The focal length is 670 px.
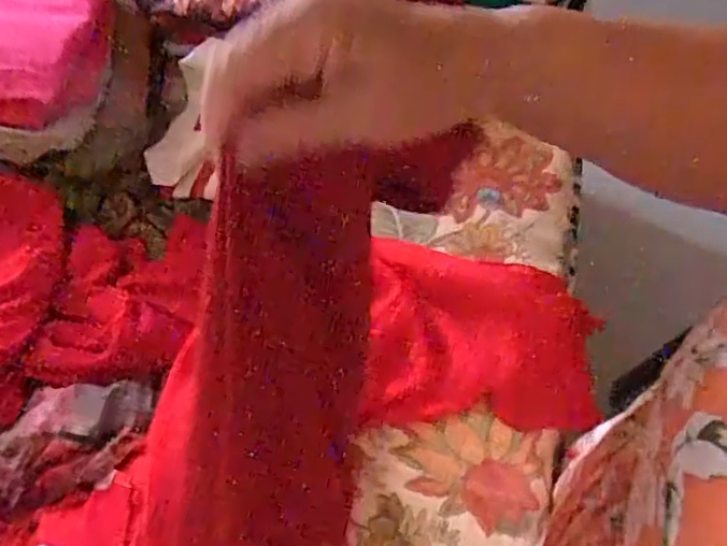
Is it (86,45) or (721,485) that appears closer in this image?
(721,485)

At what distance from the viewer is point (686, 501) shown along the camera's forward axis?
23.6 centimetres

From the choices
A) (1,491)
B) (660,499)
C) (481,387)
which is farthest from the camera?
(481,387)

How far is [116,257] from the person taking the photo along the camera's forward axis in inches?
30.93

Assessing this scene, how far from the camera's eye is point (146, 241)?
2.679ft

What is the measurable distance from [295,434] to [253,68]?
0.505 meters

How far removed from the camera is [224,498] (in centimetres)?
66.2

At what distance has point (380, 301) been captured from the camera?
0.735 metres

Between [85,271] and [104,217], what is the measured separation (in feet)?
0.262

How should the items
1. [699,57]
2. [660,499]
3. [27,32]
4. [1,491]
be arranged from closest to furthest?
[660,499], [699,57], [1,491], [27,32]

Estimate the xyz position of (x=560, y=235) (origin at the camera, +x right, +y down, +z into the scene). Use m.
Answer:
(0.233, -0.044, 0.796)

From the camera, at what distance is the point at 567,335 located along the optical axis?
2.518 ft

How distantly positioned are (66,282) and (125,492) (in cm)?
25.4

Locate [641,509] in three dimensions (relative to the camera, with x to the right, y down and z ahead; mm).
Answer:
(112, 96, 274)

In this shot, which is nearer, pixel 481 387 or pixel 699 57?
pixel 699 57

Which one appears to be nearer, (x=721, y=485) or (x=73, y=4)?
(x=721, y=485)

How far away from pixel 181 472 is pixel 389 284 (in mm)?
286

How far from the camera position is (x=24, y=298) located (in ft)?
2.387

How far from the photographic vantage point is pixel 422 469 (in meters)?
0.701

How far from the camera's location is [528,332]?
0.761 metres

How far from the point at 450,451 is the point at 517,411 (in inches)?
3.47

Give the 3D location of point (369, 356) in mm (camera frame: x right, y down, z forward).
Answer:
(6, 90, 731)

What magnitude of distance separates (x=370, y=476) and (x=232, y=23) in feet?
1.991
